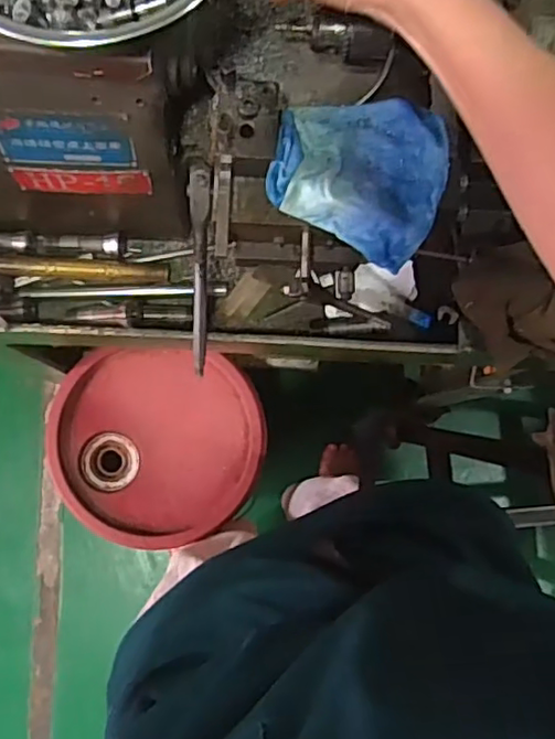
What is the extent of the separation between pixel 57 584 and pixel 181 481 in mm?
465

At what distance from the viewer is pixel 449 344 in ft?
2.106

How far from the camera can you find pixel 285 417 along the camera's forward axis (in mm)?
1365

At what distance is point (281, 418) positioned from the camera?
136.4cm

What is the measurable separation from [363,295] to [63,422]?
47.8 cm

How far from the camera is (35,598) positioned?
127.1cm

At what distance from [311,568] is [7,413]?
3.527 ft

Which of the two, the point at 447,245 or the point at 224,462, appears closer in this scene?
the point at 447,245

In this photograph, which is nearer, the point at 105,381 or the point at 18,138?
the point at 18,138

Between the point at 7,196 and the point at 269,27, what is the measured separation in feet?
0.936

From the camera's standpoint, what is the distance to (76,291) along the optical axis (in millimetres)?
652

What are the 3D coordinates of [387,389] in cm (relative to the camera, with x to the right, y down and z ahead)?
(21.0, 4.0, 132.0)

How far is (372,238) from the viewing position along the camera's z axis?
17.59 inches

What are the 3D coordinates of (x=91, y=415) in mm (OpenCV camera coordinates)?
(-262, 64, 937)

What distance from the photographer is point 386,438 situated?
4.245 ft

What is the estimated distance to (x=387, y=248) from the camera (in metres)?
0.450

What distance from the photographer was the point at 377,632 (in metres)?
0.279

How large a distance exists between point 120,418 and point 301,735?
75.9 centimetres

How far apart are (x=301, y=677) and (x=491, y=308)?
16.41 inches

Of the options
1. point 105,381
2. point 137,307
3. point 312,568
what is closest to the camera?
point 312,568

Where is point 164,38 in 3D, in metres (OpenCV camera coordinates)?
(-0.069, -0.203, 0.414)

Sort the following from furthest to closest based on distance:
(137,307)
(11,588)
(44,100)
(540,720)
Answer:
(11,588), (137,307), (44,100), (540,720)

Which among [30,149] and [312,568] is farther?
[30,149]
